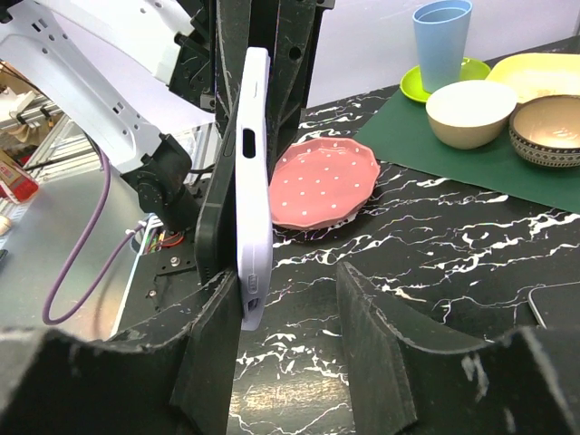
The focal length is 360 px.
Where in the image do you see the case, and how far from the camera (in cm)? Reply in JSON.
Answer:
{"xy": [254, 162], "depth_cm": 13.3}

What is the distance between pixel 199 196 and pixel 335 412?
40.6 cm

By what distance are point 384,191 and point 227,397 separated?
1.446 feet

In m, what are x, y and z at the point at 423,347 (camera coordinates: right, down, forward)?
(0.022, 0.022, 0.061)

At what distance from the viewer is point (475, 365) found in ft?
0.139

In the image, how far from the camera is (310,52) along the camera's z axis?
0.754 ft

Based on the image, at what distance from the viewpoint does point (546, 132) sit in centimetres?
46.5

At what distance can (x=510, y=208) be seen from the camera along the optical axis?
1.436 feet

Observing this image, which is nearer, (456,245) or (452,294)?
(452,294)

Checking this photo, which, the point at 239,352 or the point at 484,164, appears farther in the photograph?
the point at 484,164

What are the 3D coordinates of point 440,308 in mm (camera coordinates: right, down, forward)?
(158, 94, 380)

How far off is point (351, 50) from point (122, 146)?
47.0cm

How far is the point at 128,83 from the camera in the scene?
722 mm

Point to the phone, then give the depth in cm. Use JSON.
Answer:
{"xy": [218, 190], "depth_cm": 13.4}

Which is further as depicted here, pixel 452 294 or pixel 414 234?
pixel 414 234

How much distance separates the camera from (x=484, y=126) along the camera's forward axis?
1.510ft

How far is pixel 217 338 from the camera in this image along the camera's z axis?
0.099m

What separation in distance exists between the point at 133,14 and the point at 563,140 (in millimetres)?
516

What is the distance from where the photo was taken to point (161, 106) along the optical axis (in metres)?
0.765
